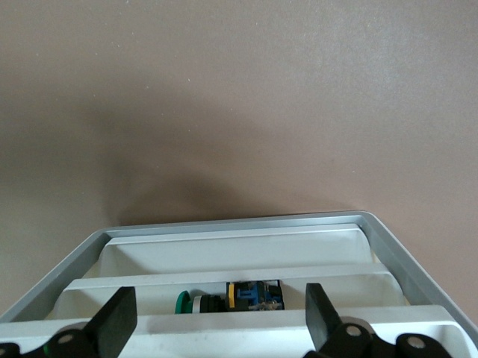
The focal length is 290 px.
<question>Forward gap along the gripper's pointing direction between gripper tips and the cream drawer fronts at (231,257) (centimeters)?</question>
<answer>Looks like 11.6 centimeters.</answer>
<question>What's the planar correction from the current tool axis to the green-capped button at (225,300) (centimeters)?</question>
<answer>The gripper should go 0.1 centimeters to the left and 2.4 centimeters down.</answer>
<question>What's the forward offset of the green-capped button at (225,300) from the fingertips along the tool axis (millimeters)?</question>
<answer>The green-capped button at (225,300): 37 millimeters.</answer>
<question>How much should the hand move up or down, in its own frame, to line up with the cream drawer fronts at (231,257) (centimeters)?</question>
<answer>The TCP, moving up or down in the gripper's frame to center on the cream drawer fronts at (231,257), needs to go 2.2 centimeters down.</answer>
